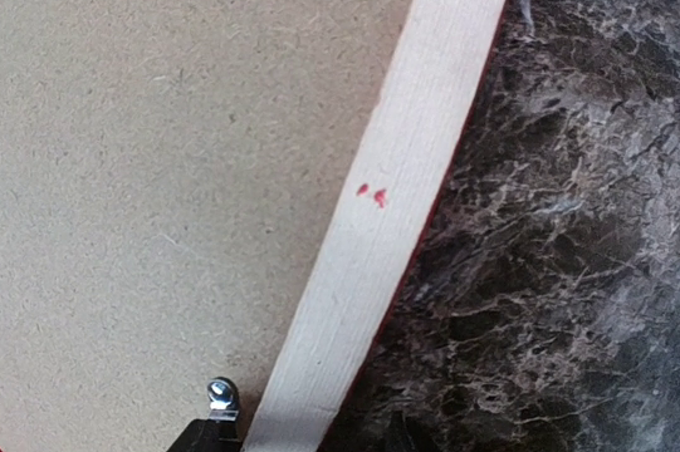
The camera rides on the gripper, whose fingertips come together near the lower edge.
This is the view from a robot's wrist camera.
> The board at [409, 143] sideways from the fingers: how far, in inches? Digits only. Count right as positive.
+0.7
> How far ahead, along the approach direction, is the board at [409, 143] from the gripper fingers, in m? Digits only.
0.008
